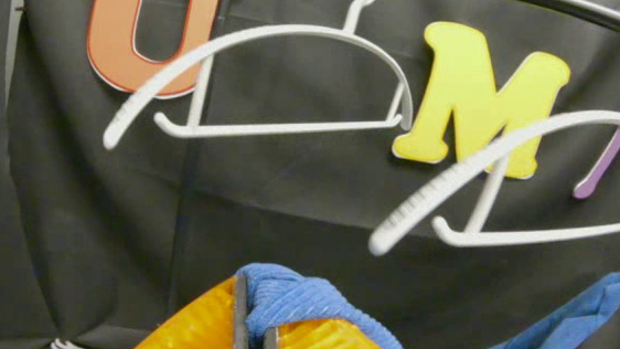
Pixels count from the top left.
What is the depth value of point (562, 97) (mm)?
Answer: approx. 552mm
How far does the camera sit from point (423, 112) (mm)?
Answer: approx. 578mm
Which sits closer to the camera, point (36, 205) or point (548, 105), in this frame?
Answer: point (548, 105)
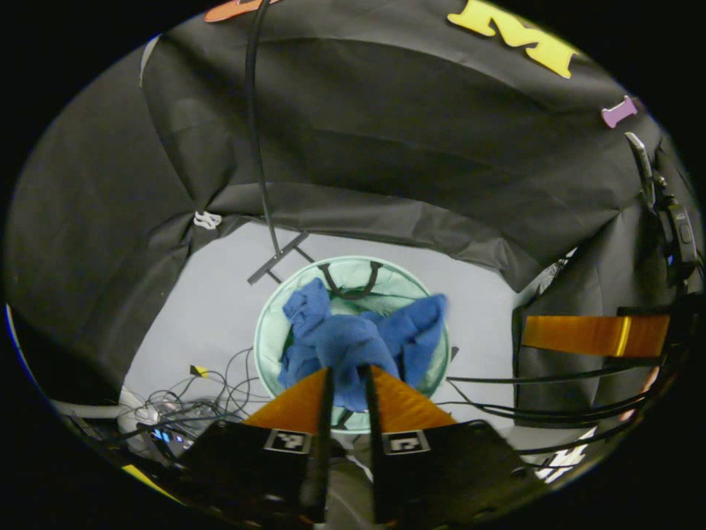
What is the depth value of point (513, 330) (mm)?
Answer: approx. 774mm
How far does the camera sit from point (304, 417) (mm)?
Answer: approx. 93mm
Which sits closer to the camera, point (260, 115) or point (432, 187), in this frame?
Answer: point (260, 115)
